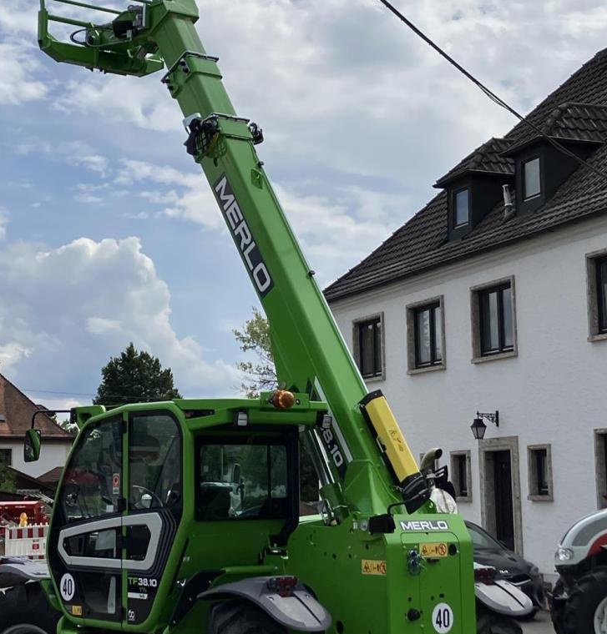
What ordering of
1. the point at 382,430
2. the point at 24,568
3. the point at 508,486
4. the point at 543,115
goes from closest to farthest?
the point at 382,430 → the point at 24,568 → the point at 508,486 → the point at 543,115

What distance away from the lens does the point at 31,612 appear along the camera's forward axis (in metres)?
8.56

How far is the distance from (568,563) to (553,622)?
0.60m

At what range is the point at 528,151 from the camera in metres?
24.2

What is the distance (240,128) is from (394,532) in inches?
123

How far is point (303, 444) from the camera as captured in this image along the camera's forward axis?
25.7 ft

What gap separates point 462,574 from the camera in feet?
22.6

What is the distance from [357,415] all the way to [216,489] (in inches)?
38.2

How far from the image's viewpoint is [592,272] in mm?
21174

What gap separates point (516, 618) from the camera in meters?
7.14

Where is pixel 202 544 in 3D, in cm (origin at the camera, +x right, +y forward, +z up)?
(-60, 751, -134)

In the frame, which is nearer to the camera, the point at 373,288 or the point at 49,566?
the point at 49,566

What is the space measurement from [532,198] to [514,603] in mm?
17398

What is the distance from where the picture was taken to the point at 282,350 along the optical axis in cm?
799

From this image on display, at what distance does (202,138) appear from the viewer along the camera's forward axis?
869 centimetres

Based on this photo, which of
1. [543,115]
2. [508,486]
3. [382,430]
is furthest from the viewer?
[543,115]

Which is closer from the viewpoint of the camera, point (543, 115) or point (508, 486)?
point (508, 486)

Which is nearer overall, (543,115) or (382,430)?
(382,430)

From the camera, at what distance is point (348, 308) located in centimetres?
2939

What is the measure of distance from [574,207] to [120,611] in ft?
51.1

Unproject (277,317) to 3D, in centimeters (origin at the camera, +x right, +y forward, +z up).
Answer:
(-16, 798, 0)

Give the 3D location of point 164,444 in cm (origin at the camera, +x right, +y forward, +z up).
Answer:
(-83, 766, -76)

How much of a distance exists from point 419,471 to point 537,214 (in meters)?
16.5
